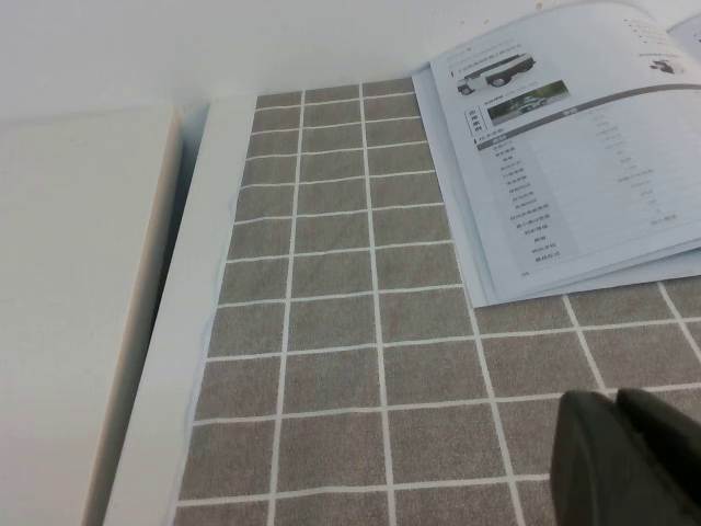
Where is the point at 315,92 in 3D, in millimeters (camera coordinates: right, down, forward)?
(-26, -152, 560)

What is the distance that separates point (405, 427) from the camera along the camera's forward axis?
302 mm

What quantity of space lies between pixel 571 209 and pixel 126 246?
28.2 cm

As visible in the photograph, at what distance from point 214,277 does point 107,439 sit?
11.8 cm

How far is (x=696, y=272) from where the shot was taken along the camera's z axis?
0.335 m

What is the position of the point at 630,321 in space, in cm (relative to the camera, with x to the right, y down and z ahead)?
(14.3, 2.5, 33.5)

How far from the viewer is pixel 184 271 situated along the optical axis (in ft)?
1.354

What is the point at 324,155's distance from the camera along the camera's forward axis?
502 mm

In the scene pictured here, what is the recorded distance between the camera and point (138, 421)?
1.066ft

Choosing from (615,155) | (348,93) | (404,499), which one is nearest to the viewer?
(404,499)

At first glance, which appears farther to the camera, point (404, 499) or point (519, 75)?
point (519, 75)

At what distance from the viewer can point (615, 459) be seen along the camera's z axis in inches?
3.39

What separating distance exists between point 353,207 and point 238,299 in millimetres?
107

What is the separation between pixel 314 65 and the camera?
0.545 metres

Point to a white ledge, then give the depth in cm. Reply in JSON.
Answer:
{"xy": [187, 330], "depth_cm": 37.2}

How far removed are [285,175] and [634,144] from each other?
23.5cm

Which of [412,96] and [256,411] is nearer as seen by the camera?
[256,411]

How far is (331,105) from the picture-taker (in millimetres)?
550
